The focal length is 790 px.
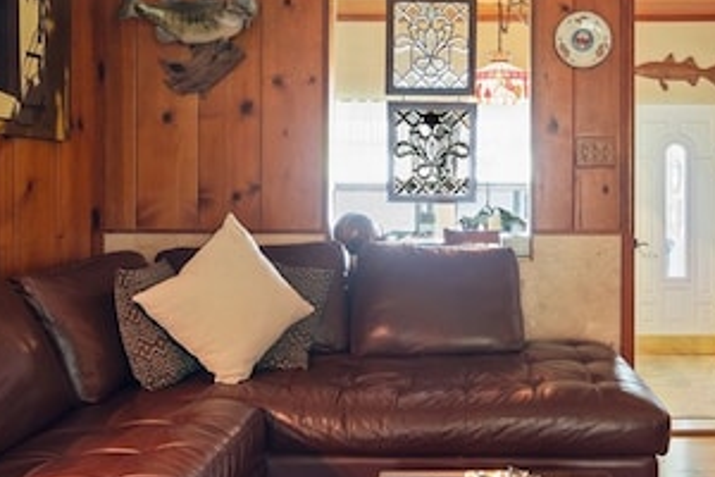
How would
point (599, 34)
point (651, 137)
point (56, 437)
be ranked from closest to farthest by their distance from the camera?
point (56, 437) → point (599, 34) → point (651, 137)

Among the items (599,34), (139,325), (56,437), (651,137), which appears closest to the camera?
(56,437)

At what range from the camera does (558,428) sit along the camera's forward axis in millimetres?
2491

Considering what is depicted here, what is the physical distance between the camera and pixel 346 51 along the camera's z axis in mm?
6122

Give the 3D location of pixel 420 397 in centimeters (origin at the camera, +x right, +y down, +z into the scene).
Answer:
(22, 52, 263)

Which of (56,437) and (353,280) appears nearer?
(56,437)

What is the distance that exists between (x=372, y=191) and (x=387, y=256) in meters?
2.78

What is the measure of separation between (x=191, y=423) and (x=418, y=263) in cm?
126

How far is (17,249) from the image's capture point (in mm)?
3157

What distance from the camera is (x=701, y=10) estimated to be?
5671mm

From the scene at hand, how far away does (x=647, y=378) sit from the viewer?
511 centimetres

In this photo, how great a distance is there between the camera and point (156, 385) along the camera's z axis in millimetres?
2811

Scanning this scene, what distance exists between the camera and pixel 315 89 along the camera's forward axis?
369cm

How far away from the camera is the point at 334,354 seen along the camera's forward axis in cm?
321

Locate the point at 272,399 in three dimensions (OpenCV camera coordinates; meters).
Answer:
(-0.26, 0.52, 2.68)

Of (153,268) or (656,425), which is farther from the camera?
(153,268)

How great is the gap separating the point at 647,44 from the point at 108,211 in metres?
4.19

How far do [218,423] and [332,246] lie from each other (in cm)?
121

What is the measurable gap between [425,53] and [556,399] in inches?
79.7

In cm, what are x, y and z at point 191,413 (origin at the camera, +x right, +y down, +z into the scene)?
(-48, 51, 246)

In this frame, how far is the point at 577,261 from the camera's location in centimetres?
358

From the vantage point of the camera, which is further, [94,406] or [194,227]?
[194,227]

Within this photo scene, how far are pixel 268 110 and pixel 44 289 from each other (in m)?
1.40
